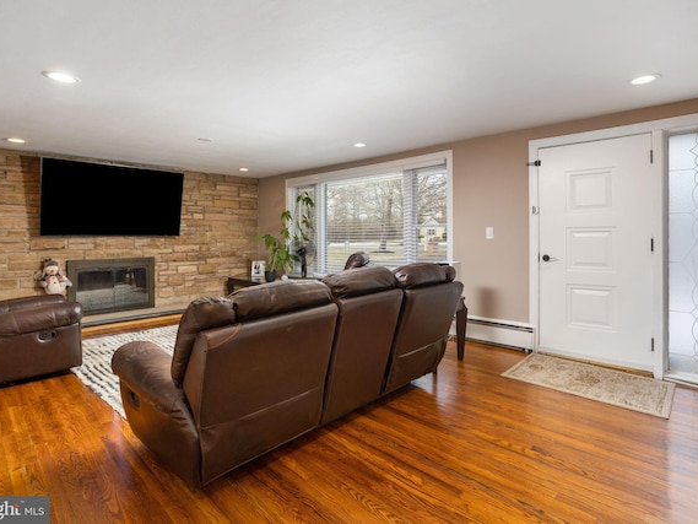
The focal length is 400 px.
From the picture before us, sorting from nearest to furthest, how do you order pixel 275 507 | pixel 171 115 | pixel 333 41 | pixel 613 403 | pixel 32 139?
pixel 275 507, pixel 333 41, pixel 613 403, pixel 171 115, pixel 32 139

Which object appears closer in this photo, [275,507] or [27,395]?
[275,507]

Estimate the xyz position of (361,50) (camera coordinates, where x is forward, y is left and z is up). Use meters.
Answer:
(2.23, -0.07, 1.16)

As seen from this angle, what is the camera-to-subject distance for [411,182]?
4884mm

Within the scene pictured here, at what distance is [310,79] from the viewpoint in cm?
264

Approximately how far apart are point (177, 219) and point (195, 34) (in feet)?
14.4

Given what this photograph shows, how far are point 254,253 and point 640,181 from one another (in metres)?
5.64

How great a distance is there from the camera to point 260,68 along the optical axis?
247cm

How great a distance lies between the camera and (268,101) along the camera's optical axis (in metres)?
3.07

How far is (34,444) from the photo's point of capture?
2.26m

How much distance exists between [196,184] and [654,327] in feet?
19.7

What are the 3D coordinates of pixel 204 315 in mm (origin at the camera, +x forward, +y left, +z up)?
(1593, 566, -211)

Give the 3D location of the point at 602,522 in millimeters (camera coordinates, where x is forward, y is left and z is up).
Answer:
(1606, -1025, -1049)

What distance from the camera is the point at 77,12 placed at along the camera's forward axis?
1.85 m

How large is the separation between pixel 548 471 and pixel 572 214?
2.46m

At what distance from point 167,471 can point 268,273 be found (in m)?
4.21

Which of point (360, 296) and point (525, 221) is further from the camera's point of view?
point (525, 221)

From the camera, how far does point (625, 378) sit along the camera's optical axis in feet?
10.4

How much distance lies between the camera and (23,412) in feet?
8.79

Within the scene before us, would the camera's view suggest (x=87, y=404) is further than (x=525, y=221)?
No

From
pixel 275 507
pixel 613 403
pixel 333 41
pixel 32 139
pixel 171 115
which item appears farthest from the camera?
pixel 32 139

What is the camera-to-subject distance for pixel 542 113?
337cm

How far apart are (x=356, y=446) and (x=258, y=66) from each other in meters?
2.28
